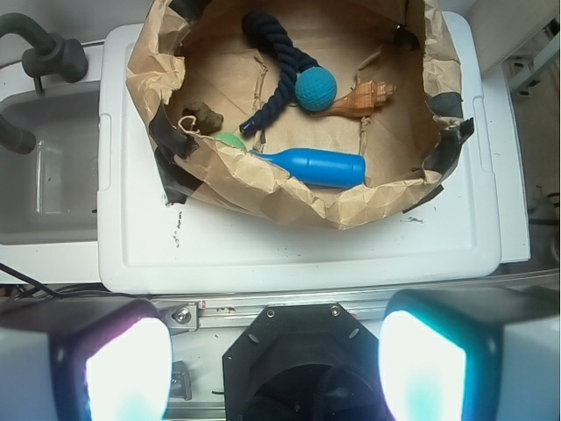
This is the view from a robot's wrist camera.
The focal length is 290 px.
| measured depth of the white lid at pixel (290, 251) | 29.5 cm. |
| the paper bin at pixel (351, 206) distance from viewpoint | 19.8 cm. |
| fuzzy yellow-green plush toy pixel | Fuzzy yellow-green plush toy not found. |
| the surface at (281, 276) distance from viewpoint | 29.3 cm. |
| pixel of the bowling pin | (316, 167) |
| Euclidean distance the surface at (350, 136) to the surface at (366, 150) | 2.3 cm. |
